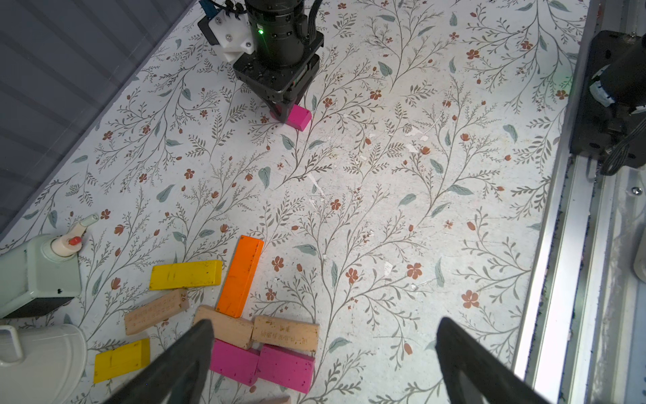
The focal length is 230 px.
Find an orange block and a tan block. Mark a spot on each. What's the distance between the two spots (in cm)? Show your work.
Orange block: at (241, 277), depth ≈ 27.9 cm
Tan block: at (227, 326), depth ≈ 26.3 cm
Offset in the image plane ≈ 4.9 cm
Depth offset = 27.9 − 26.3 = 1.6 cm
Straight-line distance = √(offset in the image plane² + depth offset²) = √(4.9² + 1.6²) = 5.2 cm
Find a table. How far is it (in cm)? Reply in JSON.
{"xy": [419, 209], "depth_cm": 28.9}
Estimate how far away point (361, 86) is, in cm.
36.1
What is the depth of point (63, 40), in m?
0.37
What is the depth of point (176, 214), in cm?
33.3
